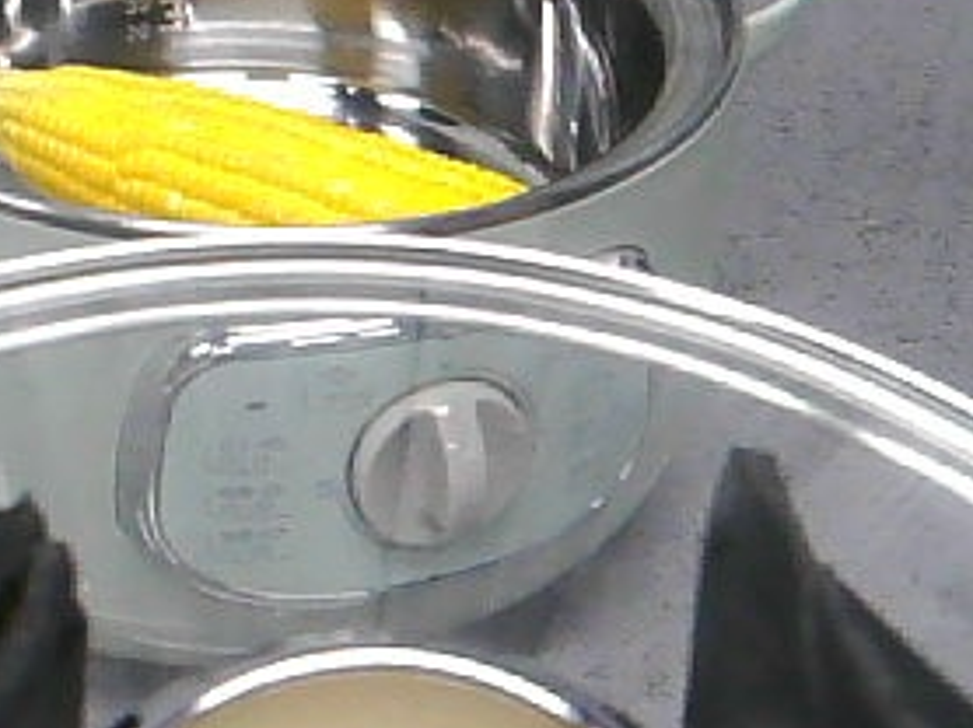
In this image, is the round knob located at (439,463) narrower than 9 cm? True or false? true
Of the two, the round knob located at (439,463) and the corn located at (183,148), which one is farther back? the corn
